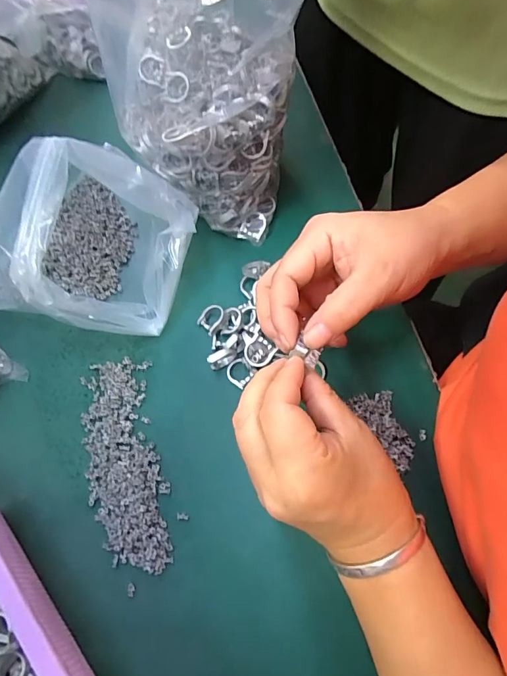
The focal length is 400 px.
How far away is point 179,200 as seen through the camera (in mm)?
319

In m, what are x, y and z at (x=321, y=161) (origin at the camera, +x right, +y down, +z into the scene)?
(0.070, -0.180, 0.430)

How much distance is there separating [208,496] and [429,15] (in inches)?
16.22

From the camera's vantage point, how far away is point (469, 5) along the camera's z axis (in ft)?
1.030

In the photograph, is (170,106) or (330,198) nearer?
(170,106)

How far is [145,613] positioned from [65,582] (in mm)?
65

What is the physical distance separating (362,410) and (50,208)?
0.848ft

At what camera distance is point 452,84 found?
0.356 metres

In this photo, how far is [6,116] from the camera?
1.524ft

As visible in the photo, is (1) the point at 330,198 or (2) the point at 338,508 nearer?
(2) the point at 338,508

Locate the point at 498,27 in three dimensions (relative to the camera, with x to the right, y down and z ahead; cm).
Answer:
(17.5, -22.1, 31.1)

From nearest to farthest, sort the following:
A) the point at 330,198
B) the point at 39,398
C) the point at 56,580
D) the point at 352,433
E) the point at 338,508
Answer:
the point at 338,508 < the point at 352,433 < the point at 56,580 < the point at 39,398 < the point at 330,198

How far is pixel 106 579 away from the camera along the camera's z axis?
0.905ft

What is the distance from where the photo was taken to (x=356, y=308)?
0.218 metres

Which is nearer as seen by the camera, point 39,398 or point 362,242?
point 362,242

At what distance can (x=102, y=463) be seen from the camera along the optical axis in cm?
30.6

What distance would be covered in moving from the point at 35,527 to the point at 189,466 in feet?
0.424

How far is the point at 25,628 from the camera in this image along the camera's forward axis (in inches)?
7.86

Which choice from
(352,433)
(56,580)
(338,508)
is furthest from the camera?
(56,580)

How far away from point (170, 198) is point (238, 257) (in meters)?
0.085

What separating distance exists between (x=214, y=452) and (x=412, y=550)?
16.7 cm

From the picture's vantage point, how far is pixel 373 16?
36.9 centimetres

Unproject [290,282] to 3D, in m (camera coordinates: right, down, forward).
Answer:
(0.021, -0.031, 0.233)
